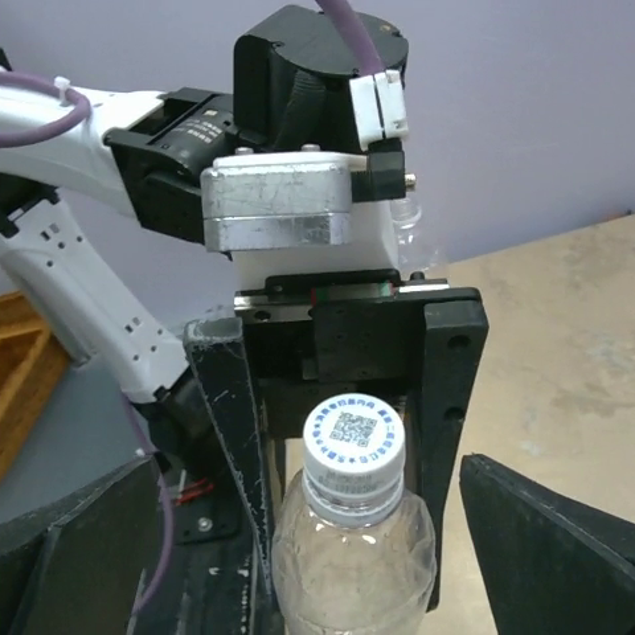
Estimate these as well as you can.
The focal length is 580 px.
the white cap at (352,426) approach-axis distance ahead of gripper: 0.017 m
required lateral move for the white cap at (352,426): right
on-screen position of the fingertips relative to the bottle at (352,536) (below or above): above
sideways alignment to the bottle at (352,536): 0.012 m to the right
